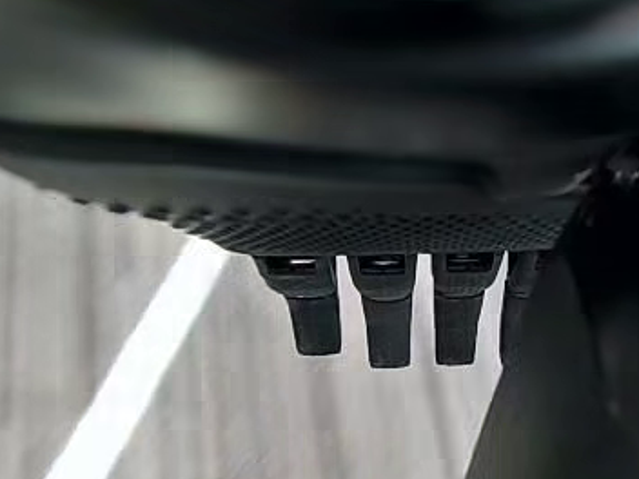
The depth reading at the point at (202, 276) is 64 cm.
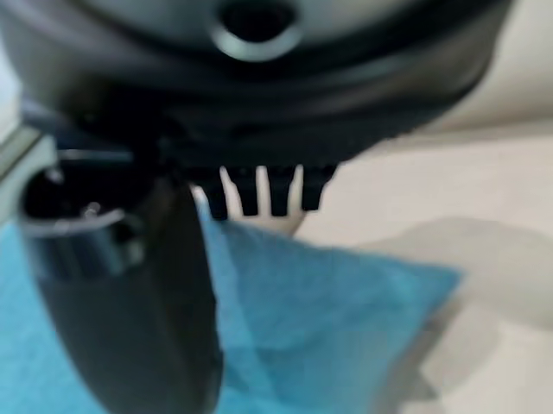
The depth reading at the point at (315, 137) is 6 cm.
